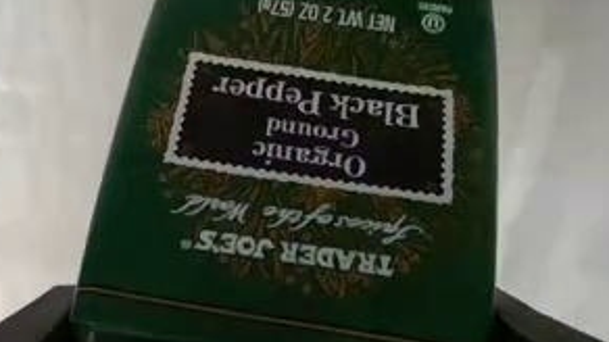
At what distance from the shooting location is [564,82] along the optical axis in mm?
165

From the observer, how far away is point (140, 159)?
0.293 feet

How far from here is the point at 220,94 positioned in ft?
0.31

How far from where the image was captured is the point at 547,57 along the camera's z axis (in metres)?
0.16

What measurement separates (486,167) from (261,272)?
0.117ft

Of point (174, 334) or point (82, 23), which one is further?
point (82, 23)

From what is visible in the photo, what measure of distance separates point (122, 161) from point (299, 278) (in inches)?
1.12

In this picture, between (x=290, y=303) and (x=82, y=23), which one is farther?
(x=82, y=23)

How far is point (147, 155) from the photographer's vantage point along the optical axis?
3.53 inches

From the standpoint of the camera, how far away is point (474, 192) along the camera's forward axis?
9.6 cm

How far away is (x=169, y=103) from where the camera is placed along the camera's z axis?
0.308 ft

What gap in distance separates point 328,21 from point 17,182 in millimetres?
146

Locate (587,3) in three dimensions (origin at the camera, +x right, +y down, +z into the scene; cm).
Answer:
(5.9, -3.5, 15.4)

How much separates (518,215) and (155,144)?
0.12 m

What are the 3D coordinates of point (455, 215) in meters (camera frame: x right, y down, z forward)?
(0.020, 0.006, 0.093)

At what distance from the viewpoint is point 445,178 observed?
95 mm
